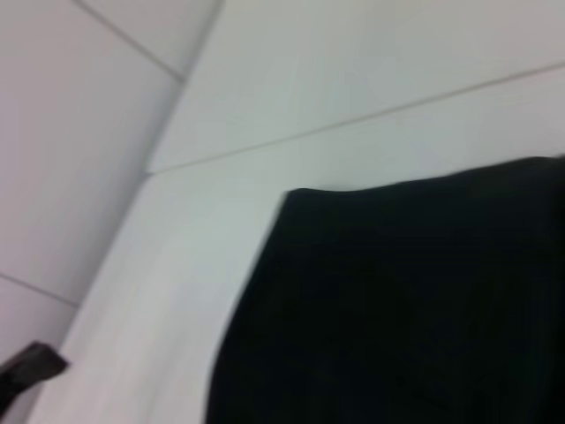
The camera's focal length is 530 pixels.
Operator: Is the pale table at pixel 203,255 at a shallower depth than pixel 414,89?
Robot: No.
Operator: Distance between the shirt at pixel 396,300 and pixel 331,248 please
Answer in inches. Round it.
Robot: I'd say 3 in.
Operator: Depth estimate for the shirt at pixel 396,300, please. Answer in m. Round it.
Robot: It's 0.35 m away.
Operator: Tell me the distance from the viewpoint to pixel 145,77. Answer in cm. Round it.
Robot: 90 cm from the camera.
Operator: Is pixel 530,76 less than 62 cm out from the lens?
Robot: Yes.
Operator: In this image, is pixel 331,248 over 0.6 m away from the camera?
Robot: No.
